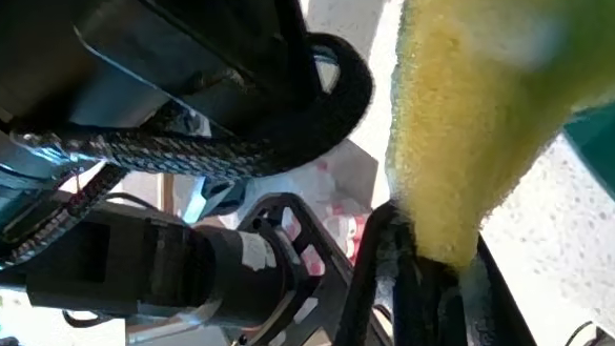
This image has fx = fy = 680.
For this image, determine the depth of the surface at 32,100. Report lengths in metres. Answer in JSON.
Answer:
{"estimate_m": 0.17}
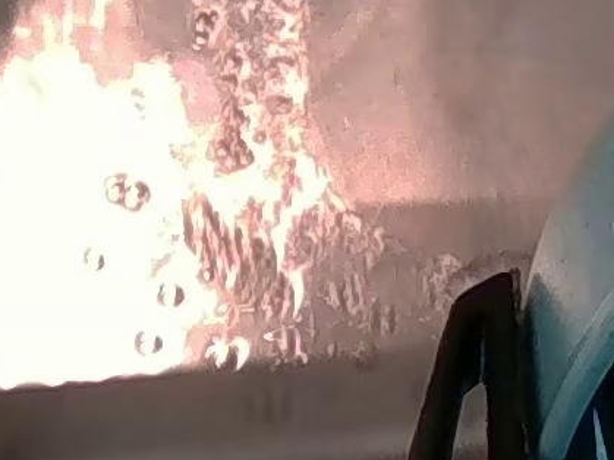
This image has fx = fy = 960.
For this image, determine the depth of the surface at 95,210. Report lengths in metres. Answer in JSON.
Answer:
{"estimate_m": 0.37}
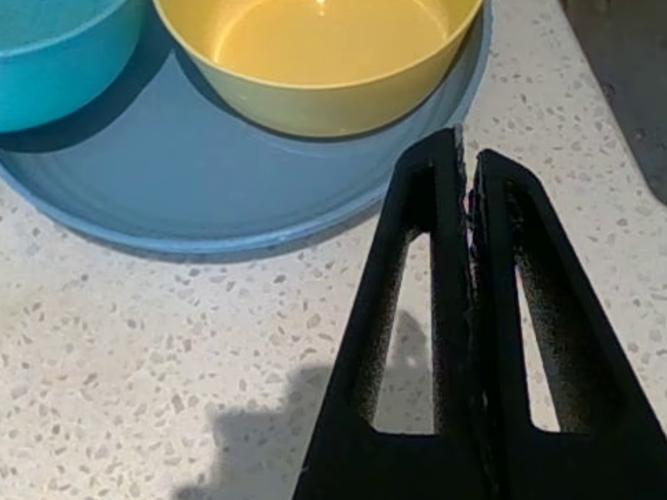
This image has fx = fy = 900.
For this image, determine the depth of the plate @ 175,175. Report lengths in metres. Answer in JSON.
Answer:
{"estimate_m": 0.33}
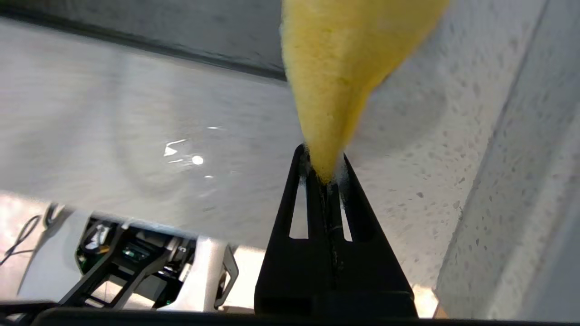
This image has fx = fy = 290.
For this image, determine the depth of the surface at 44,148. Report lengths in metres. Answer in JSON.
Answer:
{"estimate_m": 0.17}
